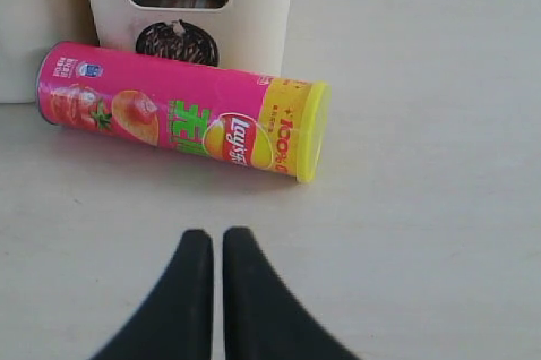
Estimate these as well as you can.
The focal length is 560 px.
From the image, the width of the pink chip tube at (185, 110) is estimated at 6.1 centimetres.
The pink chip tube at (185, 110) lies at roughly 38.3 centimetres from the camera.
The span of the pink chip tube at (185, 110) along its longest direction is 21.2 centimetres.
